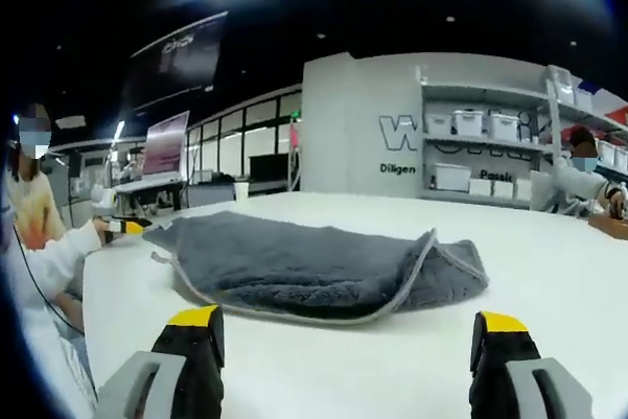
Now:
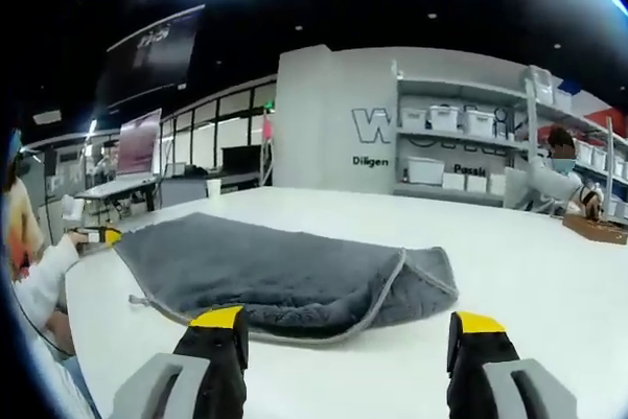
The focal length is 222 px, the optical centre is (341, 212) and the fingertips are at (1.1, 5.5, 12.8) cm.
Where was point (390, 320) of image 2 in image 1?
[420, 303]
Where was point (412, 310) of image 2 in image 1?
[443, 294]
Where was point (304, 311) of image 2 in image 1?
[332, 289]
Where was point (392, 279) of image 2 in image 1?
[422, 259]
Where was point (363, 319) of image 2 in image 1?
[393, 298]
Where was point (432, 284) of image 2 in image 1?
[462, 269]
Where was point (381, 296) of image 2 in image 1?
[412, 275]
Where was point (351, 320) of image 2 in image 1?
[382, 299]
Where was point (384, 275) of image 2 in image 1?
[414, 253]
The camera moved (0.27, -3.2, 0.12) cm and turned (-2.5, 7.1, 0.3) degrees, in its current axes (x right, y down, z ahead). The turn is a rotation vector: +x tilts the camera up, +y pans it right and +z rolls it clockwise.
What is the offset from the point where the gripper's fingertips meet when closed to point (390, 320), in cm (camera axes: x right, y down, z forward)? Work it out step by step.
Match in image 1: (420, 303)
Lens distortion: too large to triangulate
Estimated depth ≈ 21.3 cm
Right of the camera ≈ 5.2 cm
Down from the camera ≈ 11.6 cm
Offset = (right, down, depth) - fingertips = (5.2, 11.6, 21.3) - (1.1, 5.5, 12.8) = (4.1, 6.1, 8.5) cm
Between the fingers? no
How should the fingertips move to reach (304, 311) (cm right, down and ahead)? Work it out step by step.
Match in image 1: (332, 289)
Lens distortion: too large to triangulate
Estimated depth ≈ 18.7 cm
Right of the camera ≈ -3.4 cm
Down from the camera ≈ 9.1 cm
Offset = (right, down, depth) - fingertips = (-3.4, 9.1, 18.7) - (1.1, 5.5, 12.8) = (-4.5, 3.6, 5.9) cm
Between the fingers? no
